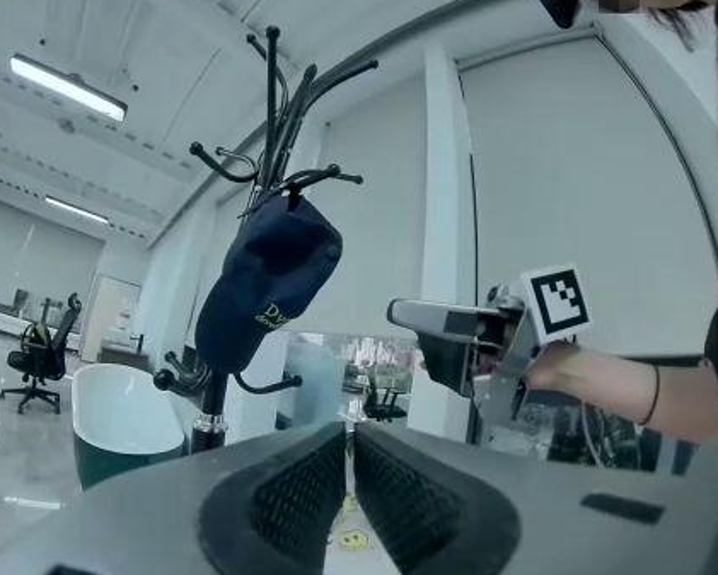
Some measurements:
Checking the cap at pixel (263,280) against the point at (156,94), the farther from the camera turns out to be the point at (156,94).
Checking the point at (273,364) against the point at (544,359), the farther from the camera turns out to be the point at (273,364).
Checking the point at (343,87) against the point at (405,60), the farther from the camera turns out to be the point at (343,87).
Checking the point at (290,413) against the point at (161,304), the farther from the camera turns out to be the point at (161,304).
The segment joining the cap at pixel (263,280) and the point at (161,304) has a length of 3.10 metres.
